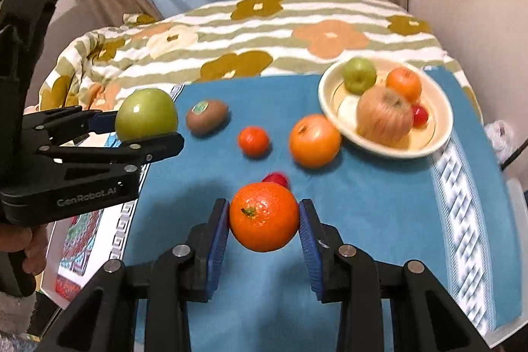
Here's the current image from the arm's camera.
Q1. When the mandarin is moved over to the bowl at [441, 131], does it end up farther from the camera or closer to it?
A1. Farther

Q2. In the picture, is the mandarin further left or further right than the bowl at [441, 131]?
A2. Left

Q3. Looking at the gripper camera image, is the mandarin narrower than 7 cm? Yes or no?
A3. Yes

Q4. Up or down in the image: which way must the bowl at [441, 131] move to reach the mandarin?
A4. Down

